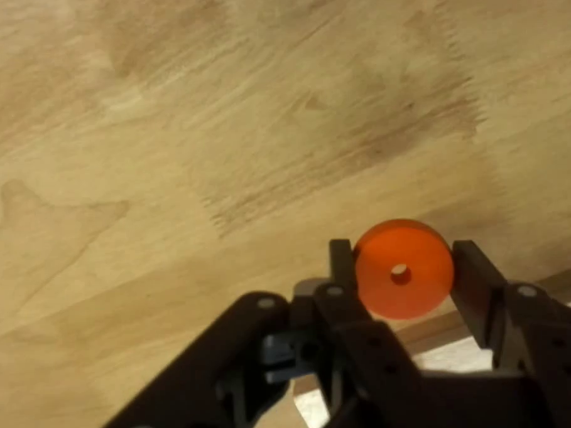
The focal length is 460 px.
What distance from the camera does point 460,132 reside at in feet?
0.66

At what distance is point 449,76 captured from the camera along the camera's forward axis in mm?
193

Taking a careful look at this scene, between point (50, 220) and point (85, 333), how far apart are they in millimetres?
66

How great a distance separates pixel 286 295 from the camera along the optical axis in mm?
237

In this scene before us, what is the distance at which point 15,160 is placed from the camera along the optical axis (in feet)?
0.77

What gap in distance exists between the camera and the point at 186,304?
24.7cm

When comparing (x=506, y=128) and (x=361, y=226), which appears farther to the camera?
(x=361, y=226)

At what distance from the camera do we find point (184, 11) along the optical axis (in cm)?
20.1

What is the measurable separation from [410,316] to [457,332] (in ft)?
0.26

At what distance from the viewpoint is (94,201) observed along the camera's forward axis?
23.5 cm

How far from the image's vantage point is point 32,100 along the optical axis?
223 mm

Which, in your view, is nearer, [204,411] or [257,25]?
[204,411]

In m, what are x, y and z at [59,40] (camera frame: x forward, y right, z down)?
(0.212, -0.099, -0.077)

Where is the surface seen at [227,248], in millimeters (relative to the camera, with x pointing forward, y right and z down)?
(233, -29, 17)

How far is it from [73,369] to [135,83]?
0.17m

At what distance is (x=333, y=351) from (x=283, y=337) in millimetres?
15
